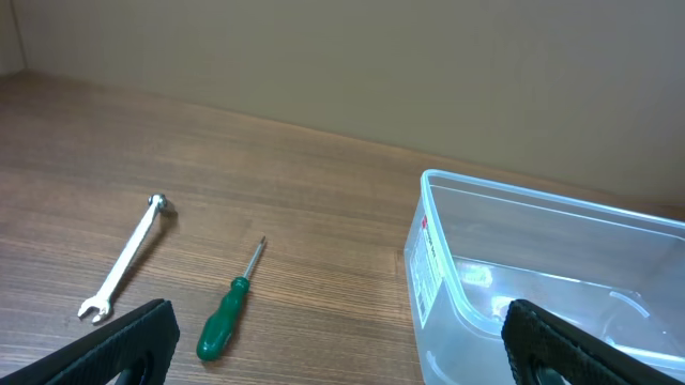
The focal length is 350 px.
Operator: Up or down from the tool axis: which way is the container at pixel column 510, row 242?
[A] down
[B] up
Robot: [A]
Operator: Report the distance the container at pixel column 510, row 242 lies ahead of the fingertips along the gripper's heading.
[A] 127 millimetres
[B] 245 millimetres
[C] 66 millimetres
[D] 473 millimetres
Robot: [B]
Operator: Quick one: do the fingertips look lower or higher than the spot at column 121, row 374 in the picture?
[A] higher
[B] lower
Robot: [A]
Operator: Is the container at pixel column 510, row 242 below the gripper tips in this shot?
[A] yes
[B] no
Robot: [B]
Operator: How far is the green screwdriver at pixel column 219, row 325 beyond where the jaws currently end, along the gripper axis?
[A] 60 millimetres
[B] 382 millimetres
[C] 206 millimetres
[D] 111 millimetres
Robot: [D]
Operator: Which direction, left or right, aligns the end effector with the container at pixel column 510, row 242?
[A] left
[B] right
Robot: [B]
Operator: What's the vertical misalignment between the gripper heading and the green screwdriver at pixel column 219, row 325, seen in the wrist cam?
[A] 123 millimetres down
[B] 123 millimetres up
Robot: [A]
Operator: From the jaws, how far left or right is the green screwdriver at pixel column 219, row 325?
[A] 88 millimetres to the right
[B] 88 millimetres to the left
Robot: [B]
